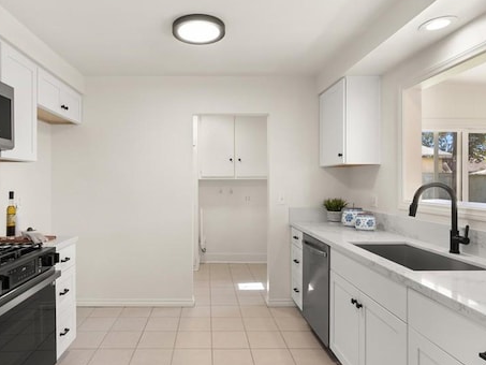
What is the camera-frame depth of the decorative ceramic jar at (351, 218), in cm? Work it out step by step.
Opposite edges: (342, 211), (363, 211)
Real size across the view ~ 19.2 cm
Apparent size = 363 - 342 = 21 px
Focal length ~ 320 px
Distance from the camera = focal length * real size / apparent size = 320 * 19.2 / 21 = 292.6 cm
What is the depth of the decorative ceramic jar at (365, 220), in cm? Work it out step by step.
Opposite edges: (354, 222), (376, 222)
Real size across the view ~ 18.2 cm
Apparent size = 376 - 354 = 22 px
Distance from the camera = focal length * real size / apparent size = 320 * 18.2 / 22 = 264.7 cm
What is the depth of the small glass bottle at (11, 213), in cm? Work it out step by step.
Opposite edges: (11, 190), (11, 236)
Real size across the view ~ 33.4 cm
Apparent size = 236 - 190 = 46 px
Distance from the camera = focal length * real size / apparent size = 320 * 33.4 / 46 = 232.3 cm
